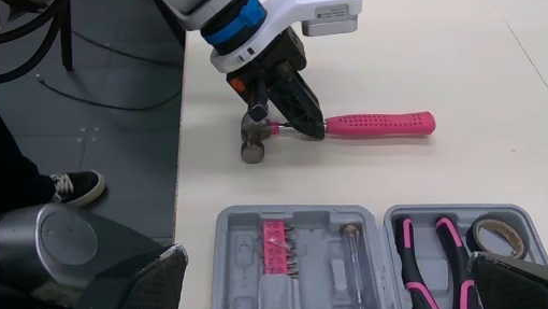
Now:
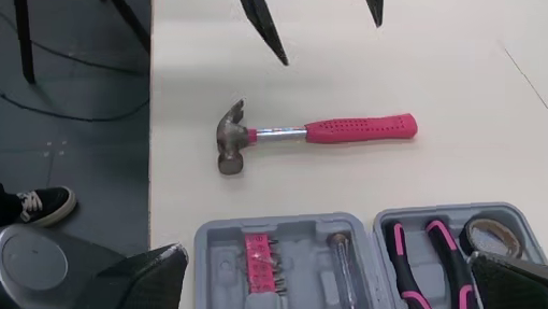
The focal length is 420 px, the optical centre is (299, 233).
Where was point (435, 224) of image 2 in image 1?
[443, 221]
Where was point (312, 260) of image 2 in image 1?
[324, 247]
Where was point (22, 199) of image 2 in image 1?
[54, 181]
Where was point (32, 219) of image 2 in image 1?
[65, 200]
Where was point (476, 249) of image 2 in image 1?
[481, 248]
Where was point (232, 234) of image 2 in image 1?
[251, 219]
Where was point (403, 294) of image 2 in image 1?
[407, 284]
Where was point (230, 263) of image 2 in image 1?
[248, 246]
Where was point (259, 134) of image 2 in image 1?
[281, 126]
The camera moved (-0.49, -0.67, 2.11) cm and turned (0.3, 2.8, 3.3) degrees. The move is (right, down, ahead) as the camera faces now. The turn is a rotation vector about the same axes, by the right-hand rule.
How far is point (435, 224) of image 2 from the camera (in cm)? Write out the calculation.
In image 1: (443, 221)
Lens distortion: small
With the camera's turn undone = (443, 221) rotated by (-0.3, -2.8, -3.3) degrees = (420, 216)
Shift in x = 420 - 435 = -15 px
Pixels from centre = 420 - 299 = 121 px
Depth = (focal length × move right - pixels from centre × move ahead) / shift = (420 × (-0.49) - 121 × 2.11) / (-15) = (-205.8 - 255.31) / (-15) = -461.11 / (-15) = 30.7 cm
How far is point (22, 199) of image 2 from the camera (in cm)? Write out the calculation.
In image 1: (54, 181)
Lens distortion: small
With the camera's turn undone = (54, 181) rotated by (-0.3, -2.8, -3.3) degrees = (23, 197)
Shift in y = 197 - 199 = -2 px, too small to triangulate
Depth by eye ≈ 106.2 cm
